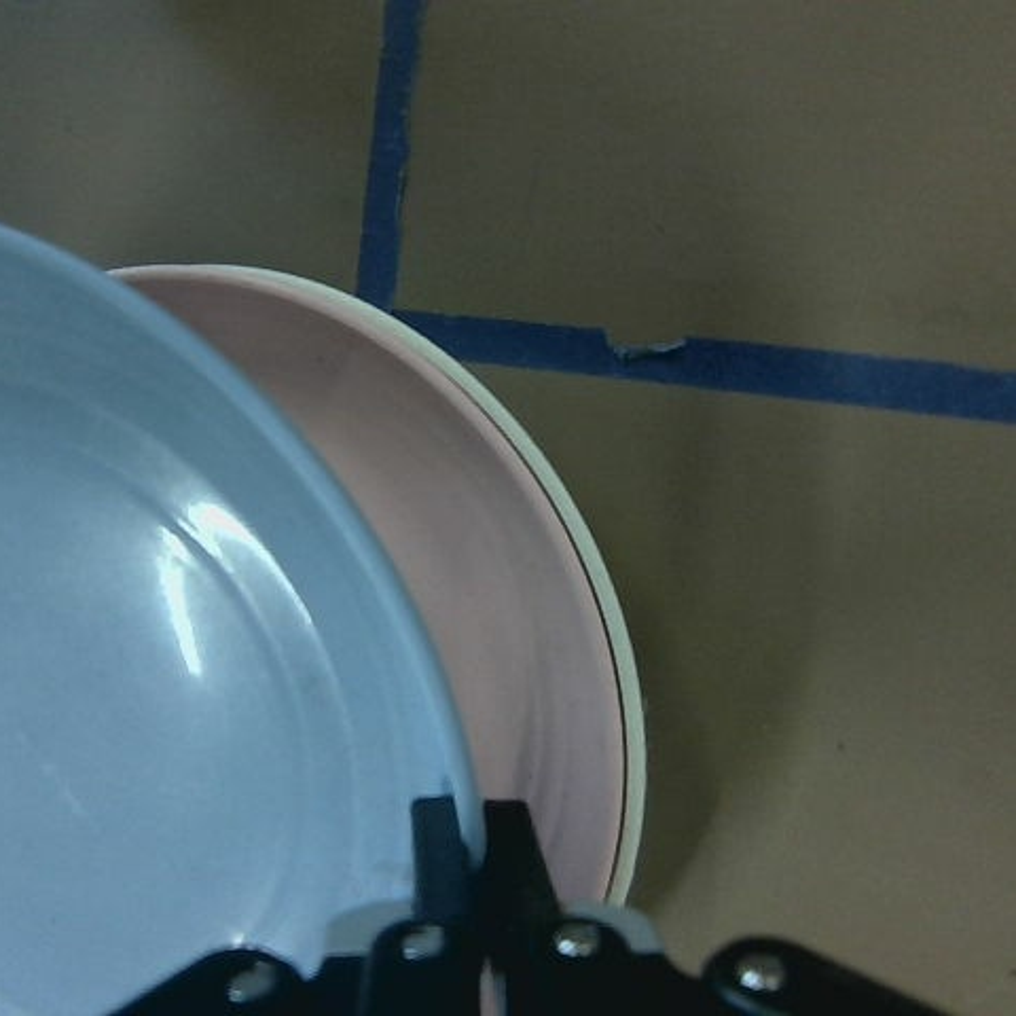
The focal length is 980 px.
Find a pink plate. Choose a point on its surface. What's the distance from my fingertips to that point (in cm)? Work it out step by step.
Where the fingertips would meet: pixel (472, 869), depth ≈ 16.0 cm
Pink plate: pixel (490, 545), depth ≈ 20.5 cm
Forward = object depth − fingertip depth = 20.5 − 16.0 = 4.5 cm
Right of the fingertips ≈ 0.7 cm
Down from the fingertips ≈ -5.1 cm
Total distance = √(forward² + right² + down²) = √(4.5² + 0.7² + (-5.1)²) = 6.8 cm
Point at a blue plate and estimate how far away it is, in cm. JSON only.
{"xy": [85, 714], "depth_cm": 18.8}
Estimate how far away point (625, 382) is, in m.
0.205
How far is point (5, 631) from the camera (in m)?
0.190
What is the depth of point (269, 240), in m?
0.235
